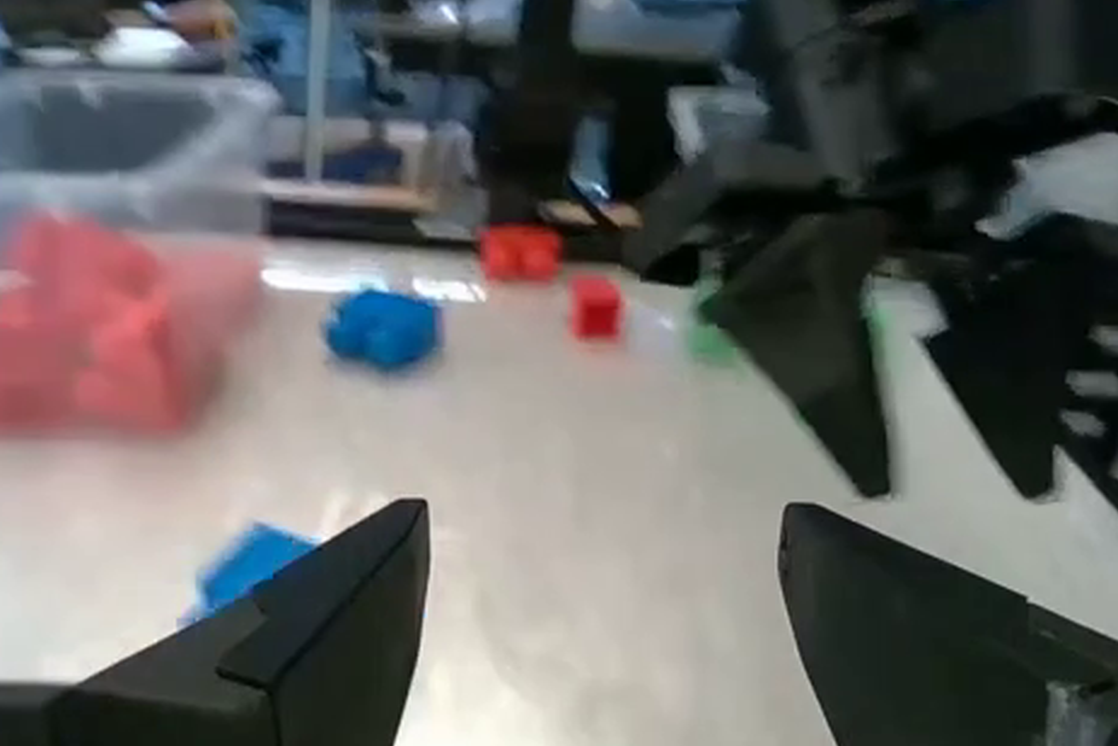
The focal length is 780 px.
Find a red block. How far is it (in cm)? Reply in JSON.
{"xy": [597, 300], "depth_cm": 56.0}
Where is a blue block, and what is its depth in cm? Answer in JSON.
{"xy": [385, 324], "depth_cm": 51.1}
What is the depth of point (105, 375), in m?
0.413
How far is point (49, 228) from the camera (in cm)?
35.9
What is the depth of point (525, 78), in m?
0.617
